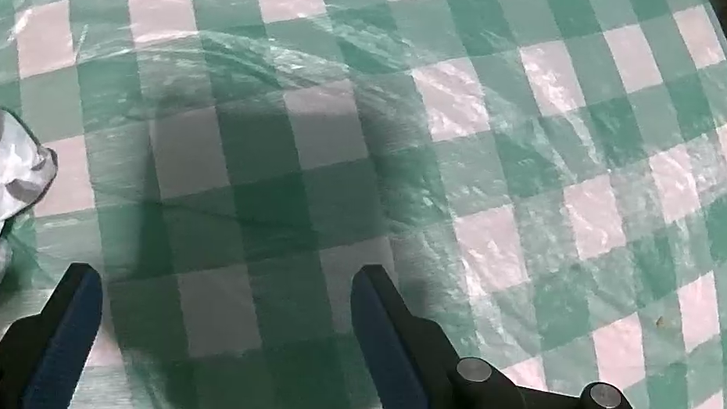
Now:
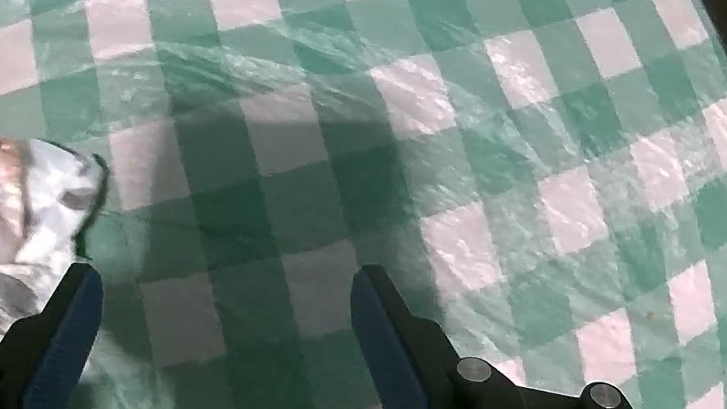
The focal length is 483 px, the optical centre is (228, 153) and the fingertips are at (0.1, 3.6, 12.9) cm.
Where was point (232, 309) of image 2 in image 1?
[268, 301]
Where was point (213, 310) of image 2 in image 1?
[250, 301]
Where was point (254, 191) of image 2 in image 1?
[296, 183]
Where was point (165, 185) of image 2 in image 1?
[209, 173]
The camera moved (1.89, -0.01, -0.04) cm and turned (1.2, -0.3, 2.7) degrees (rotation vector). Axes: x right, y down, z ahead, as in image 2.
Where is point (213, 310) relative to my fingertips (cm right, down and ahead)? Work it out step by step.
Same point in image 1: (250, 301)
Lens distortion: small
Without the rotation = (250, 301) rotated by (-1.2, 0.3, -2.7) degrees = (260, 311)
Disparity in x = 260 - 213 = 47 px
Pixels from centre = 260 - 228 = 32 px
Depth = (focal length · move right - pixels from centre · move ahead) / disparity = (483 · 1.89 - 32 · (-0.04)) / 47 = (912.87 - (-1.28)) / 47 = 914.15 / 47 = 19.4 cm
Right of the camera ≈ -0.6 cm
Down from the camera ≈ 6.5 cm
From the fingertips = (right, down, depth) - fingertips = (-0.6, 6.5, 19.4) - (0.1, 3.6, 12.9) = (-0.7, 2.9, 6.5) cm
Between the fingers? no
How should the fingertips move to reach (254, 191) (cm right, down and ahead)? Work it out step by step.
Same point in image 1: (296, 183)
Lens distortion: small
Without the rotation = (296, 183) rotated by (-1.2, 0.3, -2.7) degrees = (300, 190)
Disparity in x = 300 - 254 = 46 px
Pixels from centre = 300 - 228 = 72 px
Depth = (focal length · move right - pixels from centre · move ahead) / disparity = (483 · 1.89 - 72 · (-0.04)) / 46 = (912.87 - (-2.88)) / 46 = 915.75 / 46 = 19.9 cm
Right of the camera = (x - centre x) · depth / focal length = (254 - 228) · 19.9 / 483 = 1.1 cm
Down from the camera = (y - centre y) · depth / focal length = (191 - 153) · 19.9 / 483 = 1.6 cm
From the fingertips = (right, down, depth) - fingertips = (1.1, 1.6, 19.9) - (0.1, 3.6, 12.9) = (1.0, -2.0, 7.0) cm
Between the fingers? no
